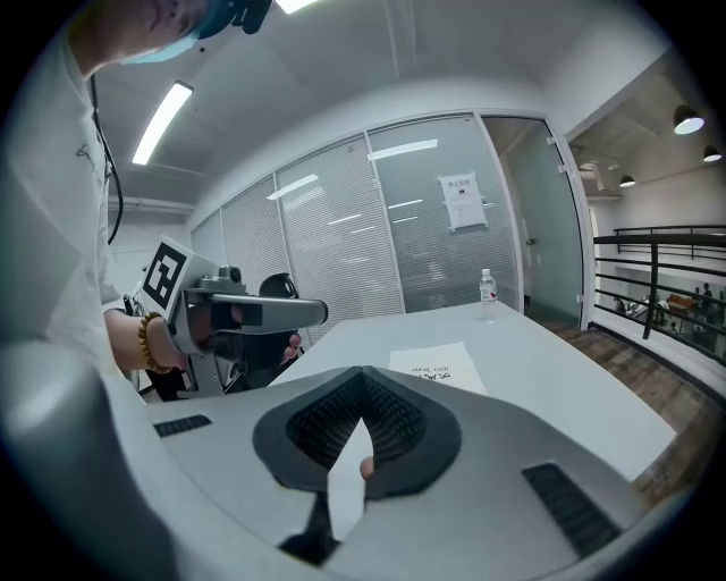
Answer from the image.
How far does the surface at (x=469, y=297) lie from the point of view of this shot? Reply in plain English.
In camera coordinates, the surface at (x=469, y=297) has a depth of 4.6 ft.
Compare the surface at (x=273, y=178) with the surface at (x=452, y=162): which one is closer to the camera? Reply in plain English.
The surface at (x=273, y=178) and the surface at (x=452, y=162) differ in depth, and the closer of them is the surface at (x=452, y=162).
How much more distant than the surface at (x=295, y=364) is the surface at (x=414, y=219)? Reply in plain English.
The depth offset of the surface at (x=414, y=219) relative to the surface at (x=295, y=364) is 2.5 ft.
